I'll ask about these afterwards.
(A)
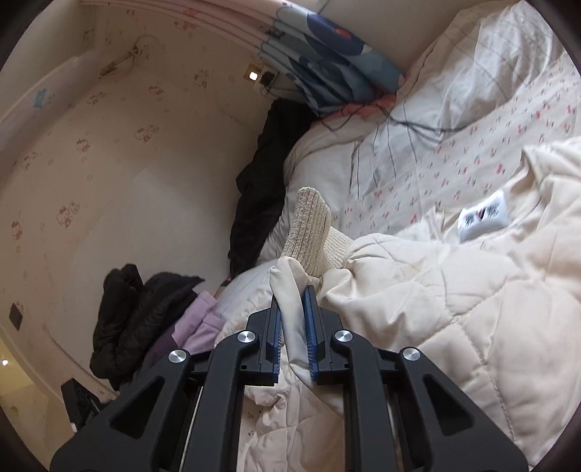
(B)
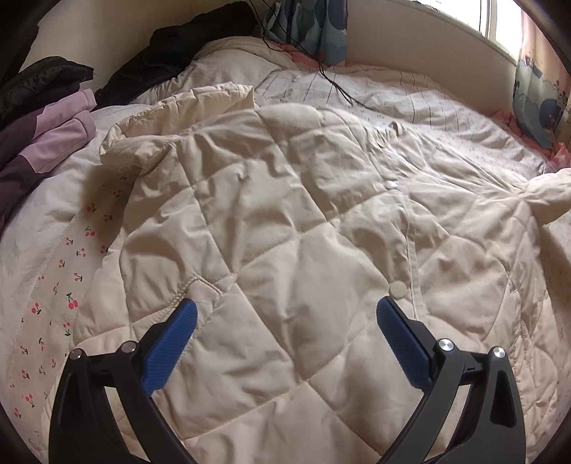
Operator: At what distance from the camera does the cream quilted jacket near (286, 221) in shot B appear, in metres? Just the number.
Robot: 0.190
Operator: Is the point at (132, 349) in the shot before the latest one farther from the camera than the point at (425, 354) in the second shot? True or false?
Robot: true
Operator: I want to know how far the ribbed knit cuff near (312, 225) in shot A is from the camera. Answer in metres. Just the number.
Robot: 0.140
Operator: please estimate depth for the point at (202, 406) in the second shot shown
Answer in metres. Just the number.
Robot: 0.101
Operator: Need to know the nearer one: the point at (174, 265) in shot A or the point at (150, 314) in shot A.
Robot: point at (150, 314) in shot A
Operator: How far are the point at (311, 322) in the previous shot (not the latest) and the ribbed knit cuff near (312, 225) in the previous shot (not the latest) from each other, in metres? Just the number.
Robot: 0.067
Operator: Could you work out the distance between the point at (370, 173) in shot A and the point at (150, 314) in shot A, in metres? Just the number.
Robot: 0.598
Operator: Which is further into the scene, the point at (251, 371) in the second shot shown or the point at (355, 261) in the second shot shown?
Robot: point at (355, 261) in the second shot shown
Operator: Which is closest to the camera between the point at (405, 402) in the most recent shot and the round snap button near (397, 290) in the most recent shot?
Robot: point at (405, 402) in the most recent shot
